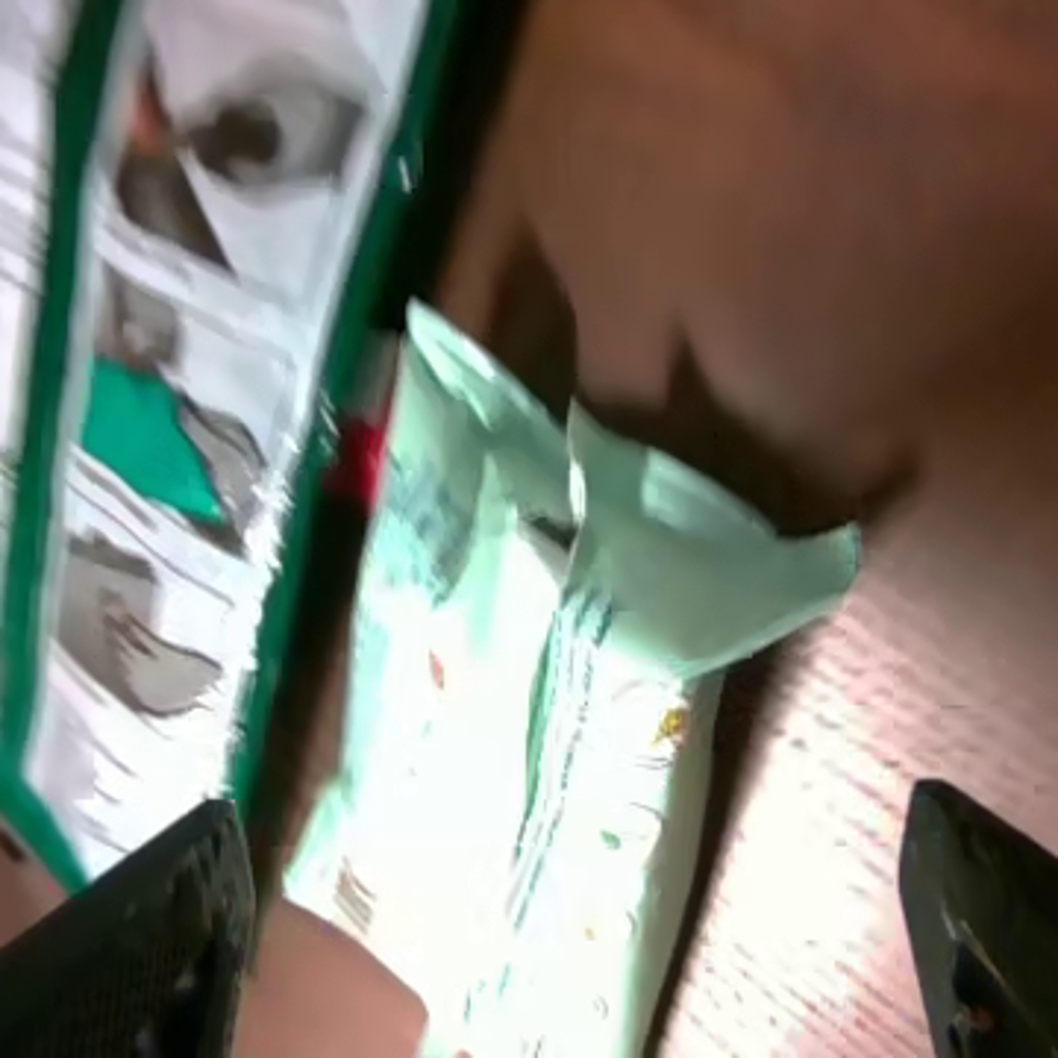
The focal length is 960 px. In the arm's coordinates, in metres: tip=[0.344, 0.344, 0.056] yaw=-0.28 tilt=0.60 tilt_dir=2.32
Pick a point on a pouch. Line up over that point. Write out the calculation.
Pouch: pixel (539, 768)
Going straight down, the gripper lands at: (689, 764)
Error right in the picture ≈ -0.024 m
Error up in the picture ≈ -0.005 m
Picture right, in the arm's axes = (cos(yaw), sin(yaw)) = (cos(-0.28), sin(-0.28)) = (0.961, -0.276)
Picture up, in the arm's axes = (-sin(yaw), cos(yaw)) = (0.276, 0.961)
Move = error right × picture right + error up × picture up = -0.024 × (0.961, -0.276) + (-0.005) × (0.276, 0.961) = (-0.024, 0.002) m
Target = tip + move = (0.344, 0.344) + (-0.024, 0.002) = (0.320, 0.346) m
Distance to move = √((-0.024)² + 0.002²) = 0.024 m
Lined up already (within 0.02 m)? 0.024 ≥ 0.02, so no
